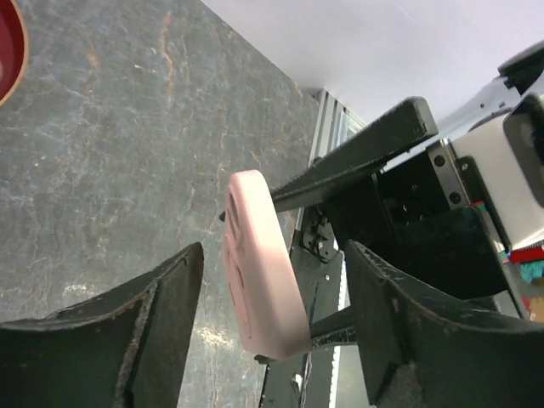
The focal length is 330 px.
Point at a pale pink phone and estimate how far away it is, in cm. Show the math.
Location: (270, 314)
Endpoints: (231, 178), (282, 358)
Size in pixels = √((282 − 231)² + (358 − 178)²) = 187 px
Physical size ≈ 6.8 cm
Depth = focal length × physical size ÷ size in pixels = 330 × 6.8 ÷ 187 = 12.0 cm
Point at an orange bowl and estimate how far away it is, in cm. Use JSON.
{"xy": [14, 42], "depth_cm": 36.1}
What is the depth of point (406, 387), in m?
0.077
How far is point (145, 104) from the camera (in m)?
0.454
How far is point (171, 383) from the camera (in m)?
0.104
